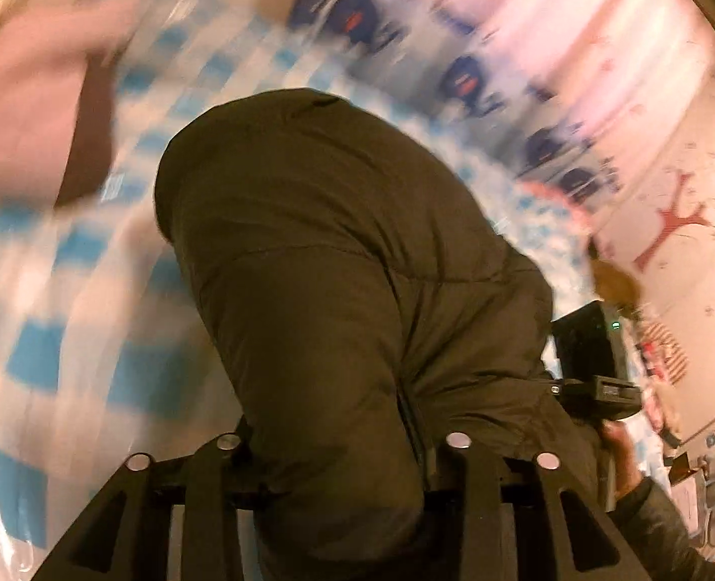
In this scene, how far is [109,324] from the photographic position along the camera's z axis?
0.586 ft

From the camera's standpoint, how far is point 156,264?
0.241 m

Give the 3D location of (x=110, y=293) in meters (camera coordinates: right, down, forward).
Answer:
(-0.198, 0.000, 0.195)

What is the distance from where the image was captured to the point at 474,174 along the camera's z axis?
808mm

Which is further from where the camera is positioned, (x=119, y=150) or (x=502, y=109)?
(x=502, y=109)

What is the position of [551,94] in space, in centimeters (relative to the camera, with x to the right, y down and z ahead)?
(73.2, -73.5, 82.5)

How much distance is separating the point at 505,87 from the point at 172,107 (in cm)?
102.9

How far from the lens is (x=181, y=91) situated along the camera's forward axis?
400 mm

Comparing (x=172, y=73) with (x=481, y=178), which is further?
(x=481, y=178)

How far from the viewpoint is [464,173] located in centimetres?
79.0

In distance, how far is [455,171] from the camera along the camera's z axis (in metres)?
0.779

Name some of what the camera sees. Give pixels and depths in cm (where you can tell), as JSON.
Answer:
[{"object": "red tree sticker", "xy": [668, 222]}, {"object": "dark olive padded jacket", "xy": [332, 287]}, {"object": "blue-and-white checked bed sheet", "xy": [40, 338]}, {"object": "whale-print cover", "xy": [462, 80], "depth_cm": 81.3}, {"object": "brown soft toy", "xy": [614, 282]}]

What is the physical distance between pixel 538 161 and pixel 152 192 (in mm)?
1390

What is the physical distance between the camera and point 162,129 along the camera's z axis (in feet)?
1.177

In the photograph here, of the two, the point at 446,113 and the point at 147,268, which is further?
the point at 446,113

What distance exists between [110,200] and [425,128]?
78.5 cm

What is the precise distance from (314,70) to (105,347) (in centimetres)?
76.7

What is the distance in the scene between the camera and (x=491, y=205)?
0.807 metres
